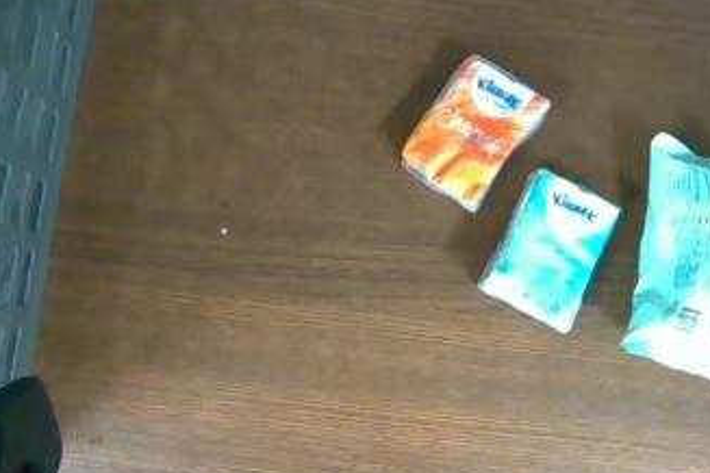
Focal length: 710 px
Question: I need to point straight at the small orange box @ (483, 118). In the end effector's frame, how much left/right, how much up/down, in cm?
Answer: 4.0 centimetres to the right, 7.9 centimetres down

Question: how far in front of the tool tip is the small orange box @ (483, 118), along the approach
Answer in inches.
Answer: about 11.7 inches

